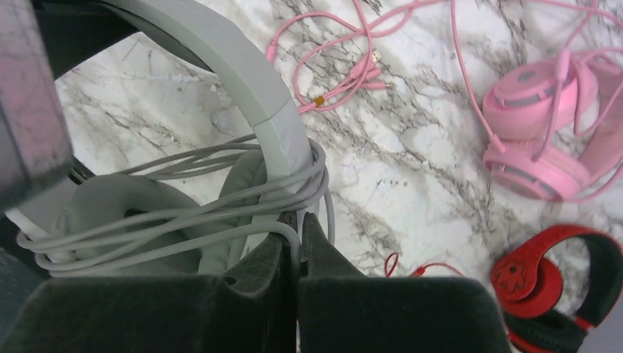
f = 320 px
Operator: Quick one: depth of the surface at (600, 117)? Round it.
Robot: 41 cm
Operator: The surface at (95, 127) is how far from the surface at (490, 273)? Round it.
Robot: 56 cm
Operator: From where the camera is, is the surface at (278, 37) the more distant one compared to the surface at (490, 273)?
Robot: no
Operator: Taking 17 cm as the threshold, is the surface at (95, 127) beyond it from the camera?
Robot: yes
